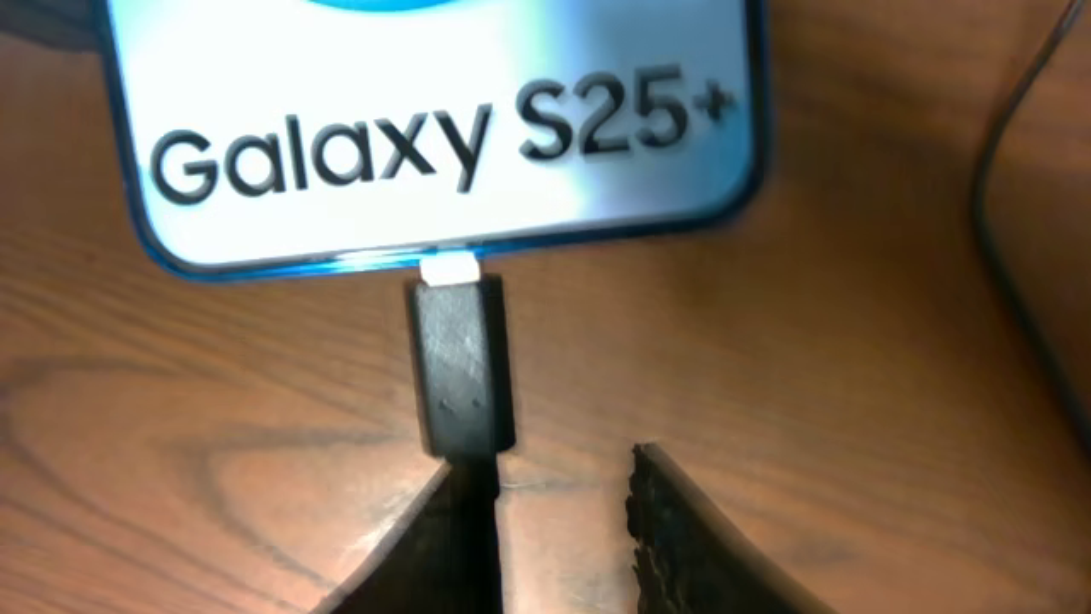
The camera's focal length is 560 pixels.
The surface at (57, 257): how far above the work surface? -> Relative to the work surface, the height of the surface at (57, 257) is 0.0 centimeters.
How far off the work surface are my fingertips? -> The fingertips are 14.7 centimeters off the work surface.
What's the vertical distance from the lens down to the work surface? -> The camera is 24.5 centimeters above the work surface.
